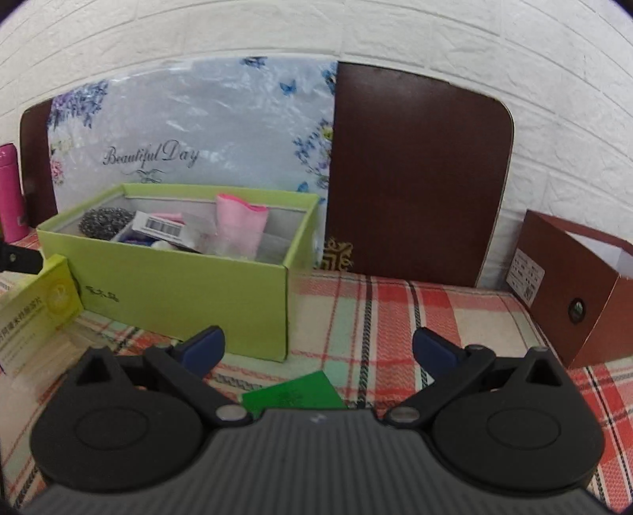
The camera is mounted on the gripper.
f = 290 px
In this picture, how far from the camera is the spot at pixel x=459, y=387? Round it. Answer: About 6 cm
Camera-to-spot at pixel x=221, y=45 range? Round it. Answer: About 28 cm
Hey, which is nearer the camera, the spot at pixel x=387, y=126 or the spot at pixel x=368, y=361? Answer: The spot at pixel x=368, y=361
Okay, the spot at pixel x=490, y=406 versus the spot at pixel x=433, y=64: which one's closer to the camera? Answer: The spot at pixel x=490, y=406
Estimate the distance from the camera to the spot at pixel x=277, y=350. Round it. Answer: About 21 cm
What is the true 3D distance from the spot at pixel x=387, y=126 to the spot at pixel x=221, y=45? Round it. Answer: About 23 cm
distance the spot at pixel x=433, y=64 and the spot at pixel x=277, y=350
Round it. Answer: About 34 cm
